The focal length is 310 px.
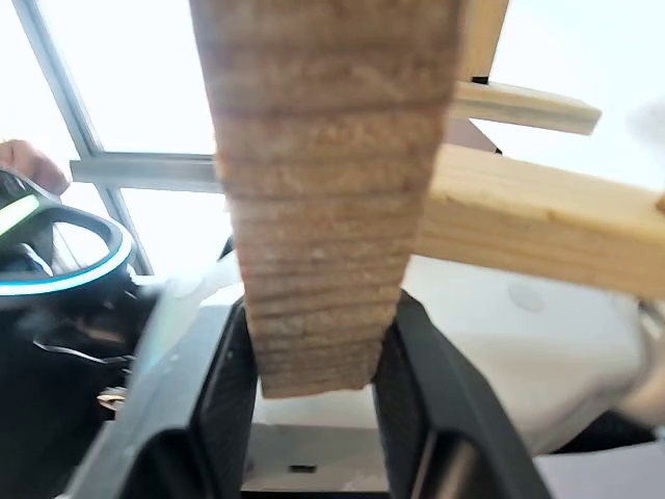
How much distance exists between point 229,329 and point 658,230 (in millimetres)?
101

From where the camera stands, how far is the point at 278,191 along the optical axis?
54 mm

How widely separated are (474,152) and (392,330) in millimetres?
58

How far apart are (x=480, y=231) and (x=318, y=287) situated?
0.134 ft

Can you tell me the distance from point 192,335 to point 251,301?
15 mm

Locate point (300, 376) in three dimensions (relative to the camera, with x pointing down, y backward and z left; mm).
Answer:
(28, -80, 6)

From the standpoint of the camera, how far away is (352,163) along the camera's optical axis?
52mm

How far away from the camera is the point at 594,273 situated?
0.265ft

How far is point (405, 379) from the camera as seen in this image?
0.062 metres

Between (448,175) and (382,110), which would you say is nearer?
(382,110)

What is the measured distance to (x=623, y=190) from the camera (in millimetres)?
84

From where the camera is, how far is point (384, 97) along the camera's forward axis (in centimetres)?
4.6

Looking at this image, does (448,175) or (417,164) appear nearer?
(417,164)

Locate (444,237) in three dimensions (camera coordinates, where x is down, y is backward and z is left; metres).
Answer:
(-0.007, -0.074, -0.028)

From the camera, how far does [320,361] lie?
77 mm

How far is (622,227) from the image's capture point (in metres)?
0.073

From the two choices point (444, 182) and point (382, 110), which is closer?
point (382, 110)

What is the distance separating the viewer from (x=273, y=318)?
0.222 ft

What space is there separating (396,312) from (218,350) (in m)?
0.040

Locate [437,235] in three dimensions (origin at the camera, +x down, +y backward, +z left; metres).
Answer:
(-0.008, -0.074, -0.027)
